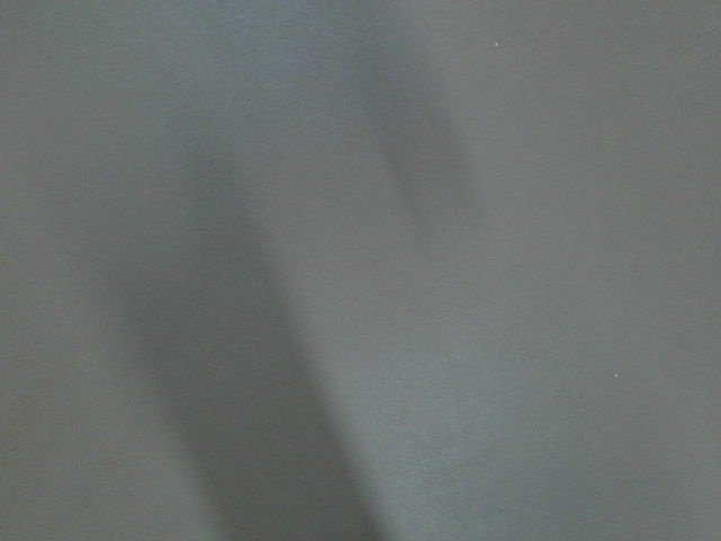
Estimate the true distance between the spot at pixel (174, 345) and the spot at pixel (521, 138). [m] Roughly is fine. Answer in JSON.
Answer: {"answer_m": 0.24}
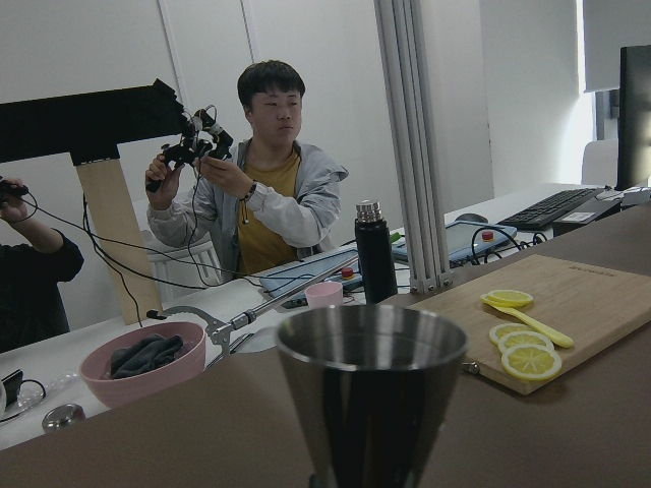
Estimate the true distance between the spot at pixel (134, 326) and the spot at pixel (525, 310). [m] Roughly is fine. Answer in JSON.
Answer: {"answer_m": 0.89}
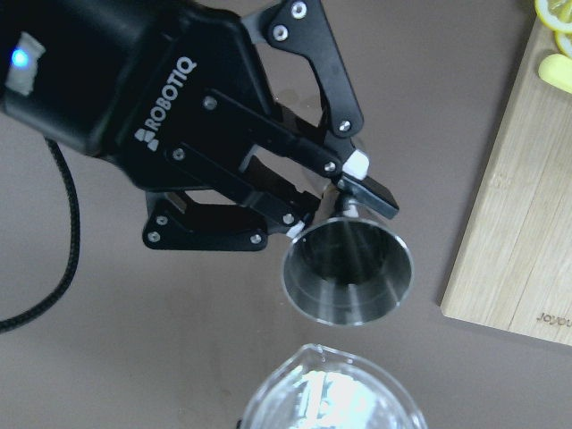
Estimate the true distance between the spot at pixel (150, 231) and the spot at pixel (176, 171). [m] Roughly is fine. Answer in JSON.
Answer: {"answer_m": 0.04}
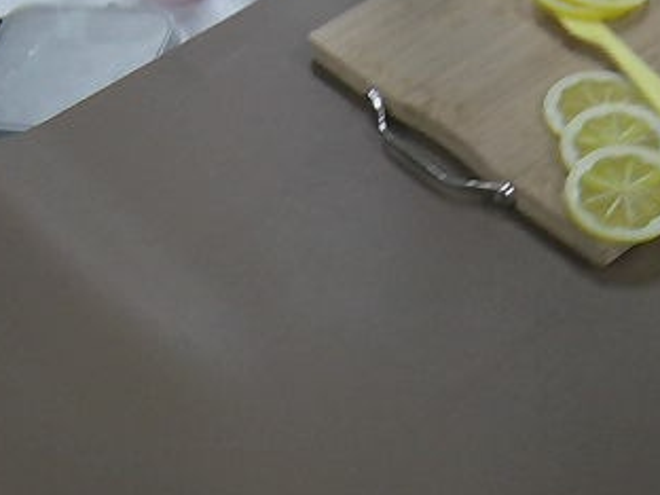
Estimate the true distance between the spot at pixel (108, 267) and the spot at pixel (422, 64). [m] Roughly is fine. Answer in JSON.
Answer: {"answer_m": 0.20}
